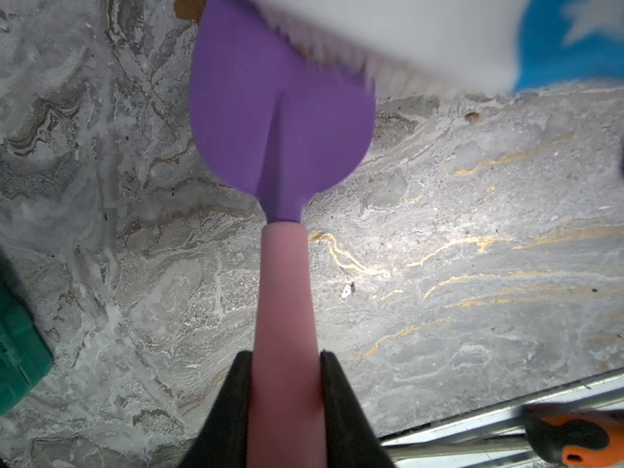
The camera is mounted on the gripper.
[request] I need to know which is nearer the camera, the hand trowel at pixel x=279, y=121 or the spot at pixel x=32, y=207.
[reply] That's the hand trowel at pixel x=279, y=121.
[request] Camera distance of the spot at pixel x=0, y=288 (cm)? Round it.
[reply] That's 21 centimeters.
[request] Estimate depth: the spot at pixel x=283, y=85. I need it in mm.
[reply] The depth is 98 millimeters.
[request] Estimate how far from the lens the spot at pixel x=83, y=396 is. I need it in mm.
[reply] That's 244 millimeters.
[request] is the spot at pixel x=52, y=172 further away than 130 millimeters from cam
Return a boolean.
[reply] true
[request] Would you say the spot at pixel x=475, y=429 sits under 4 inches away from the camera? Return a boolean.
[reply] false
